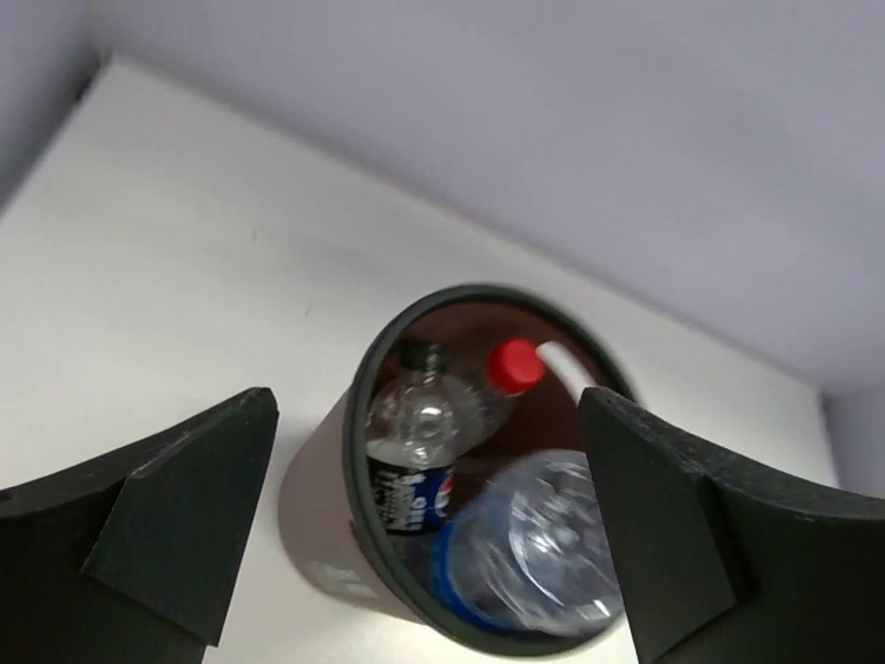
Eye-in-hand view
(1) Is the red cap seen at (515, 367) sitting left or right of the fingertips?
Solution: right
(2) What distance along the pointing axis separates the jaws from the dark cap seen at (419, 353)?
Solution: 0.114 m
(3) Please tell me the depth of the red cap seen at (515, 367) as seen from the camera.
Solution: 0.323 m
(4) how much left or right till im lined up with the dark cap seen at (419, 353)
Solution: 0.010 m to the left
